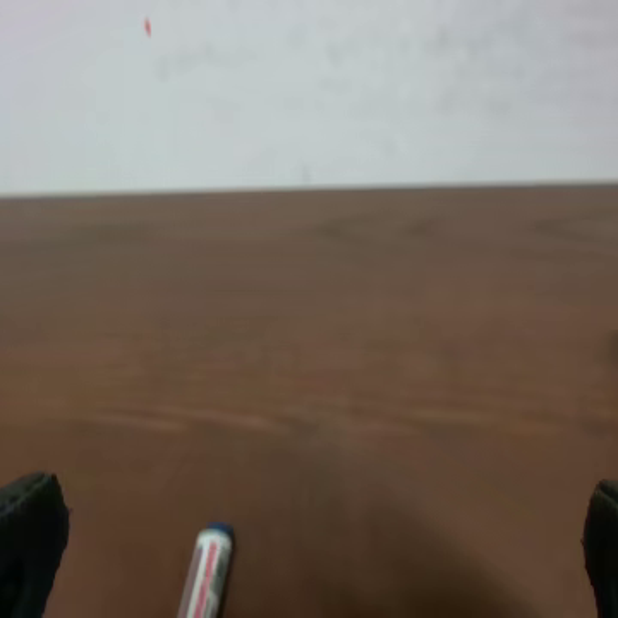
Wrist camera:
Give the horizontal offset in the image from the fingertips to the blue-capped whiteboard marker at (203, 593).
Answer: Left by 4.8 cm.
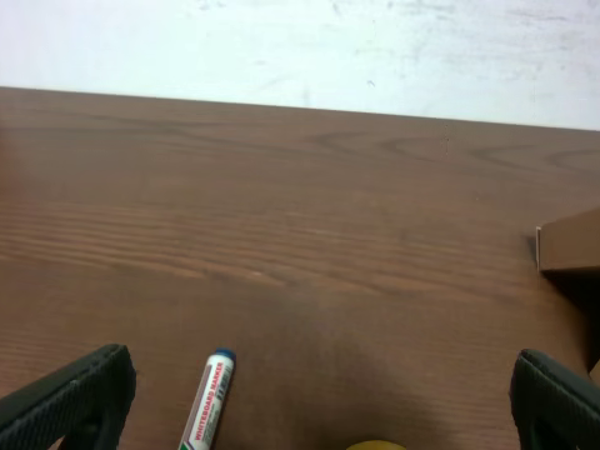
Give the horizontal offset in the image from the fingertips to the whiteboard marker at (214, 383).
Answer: Left by 6.0 cm.
